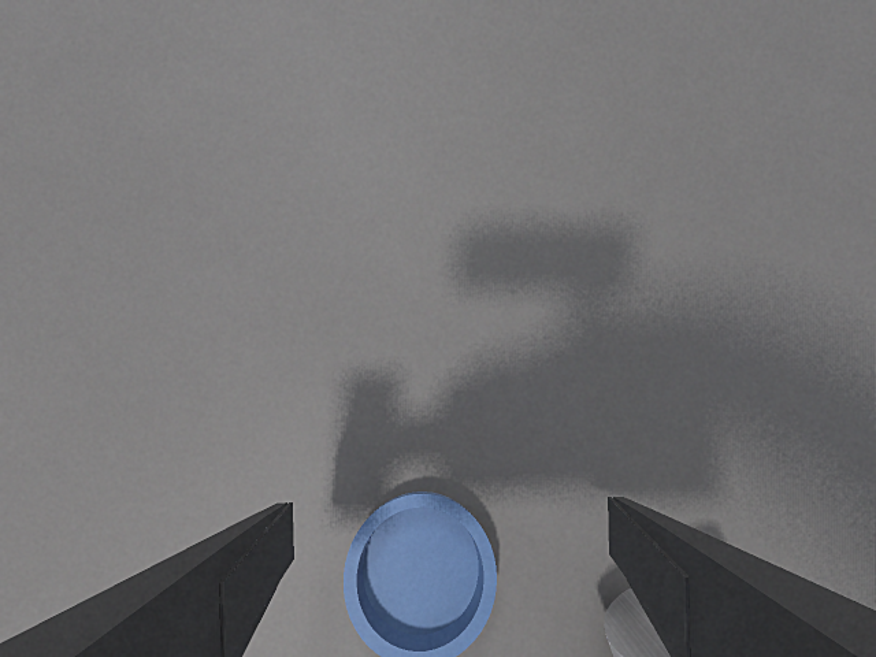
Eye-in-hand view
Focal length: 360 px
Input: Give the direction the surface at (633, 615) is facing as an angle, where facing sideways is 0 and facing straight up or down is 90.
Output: 0 deg
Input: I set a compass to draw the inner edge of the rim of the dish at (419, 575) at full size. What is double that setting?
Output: 0.043 metres
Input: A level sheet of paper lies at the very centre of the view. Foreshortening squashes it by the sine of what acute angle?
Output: 76 deg
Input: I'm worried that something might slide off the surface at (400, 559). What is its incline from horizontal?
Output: 0 deg
